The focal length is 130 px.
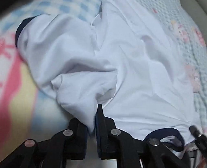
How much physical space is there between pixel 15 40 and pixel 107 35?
0.116m

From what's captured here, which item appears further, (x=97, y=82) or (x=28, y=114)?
(x=97, y=82)

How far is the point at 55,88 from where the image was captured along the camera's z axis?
10.3 centimetres

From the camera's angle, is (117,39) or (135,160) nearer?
(135,160)

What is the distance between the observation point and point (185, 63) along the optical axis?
1.436 ft

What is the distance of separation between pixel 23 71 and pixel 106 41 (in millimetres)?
108

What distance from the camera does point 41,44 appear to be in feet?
0.315

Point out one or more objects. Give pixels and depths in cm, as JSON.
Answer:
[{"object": "white shirt", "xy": [125, 67], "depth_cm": 16.4}]

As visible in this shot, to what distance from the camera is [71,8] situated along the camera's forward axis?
0.149 meters

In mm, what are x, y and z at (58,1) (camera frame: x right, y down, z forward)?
(-62, -117, 142)

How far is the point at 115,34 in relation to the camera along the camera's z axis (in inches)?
6.67

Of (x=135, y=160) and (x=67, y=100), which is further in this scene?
(x=67, y=100)

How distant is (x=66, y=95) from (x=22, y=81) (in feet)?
0.132

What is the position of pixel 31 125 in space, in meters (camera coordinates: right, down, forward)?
(-0.057, 0.034, 0.086)

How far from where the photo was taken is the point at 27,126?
0.272ft

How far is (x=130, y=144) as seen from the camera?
71 mm

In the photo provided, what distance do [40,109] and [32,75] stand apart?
30mm

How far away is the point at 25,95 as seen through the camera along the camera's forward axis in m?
0.088
